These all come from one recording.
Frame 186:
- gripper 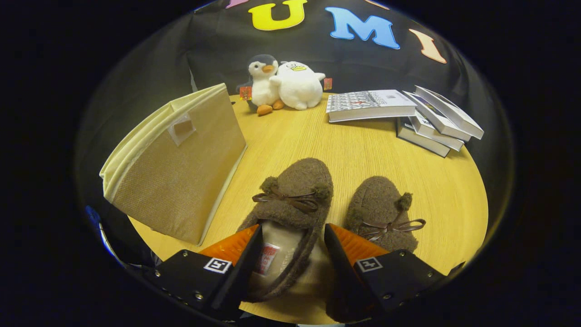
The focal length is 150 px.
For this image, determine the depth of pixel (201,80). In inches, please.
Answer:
25.5
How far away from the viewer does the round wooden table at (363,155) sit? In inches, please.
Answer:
11.3
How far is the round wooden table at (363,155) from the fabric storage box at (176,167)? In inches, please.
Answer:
12.8
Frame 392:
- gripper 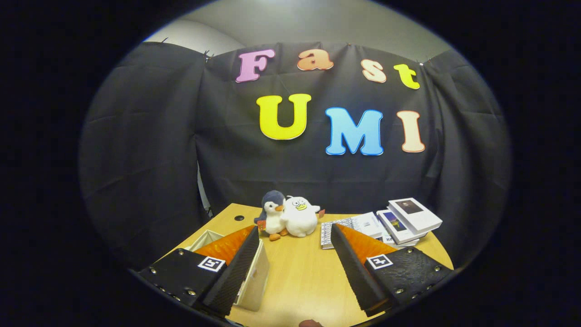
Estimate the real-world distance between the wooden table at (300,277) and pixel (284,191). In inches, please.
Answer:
23.7
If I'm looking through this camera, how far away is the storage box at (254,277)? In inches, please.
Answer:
10.0
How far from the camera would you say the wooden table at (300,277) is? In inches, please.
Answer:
14.1
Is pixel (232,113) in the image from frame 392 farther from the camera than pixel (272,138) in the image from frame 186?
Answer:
Yes.
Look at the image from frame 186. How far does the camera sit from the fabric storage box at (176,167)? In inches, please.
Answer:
5.6
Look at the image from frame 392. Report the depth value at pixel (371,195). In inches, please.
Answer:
32.2
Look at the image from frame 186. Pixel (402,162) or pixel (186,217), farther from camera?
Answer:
pixel (402,162)
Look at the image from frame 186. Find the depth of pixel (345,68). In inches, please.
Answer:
20.0
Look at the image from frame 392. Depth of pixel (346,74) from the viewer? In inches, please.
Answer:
27.5
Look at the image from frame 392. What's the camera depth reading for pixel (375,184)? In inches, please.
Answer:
31.6
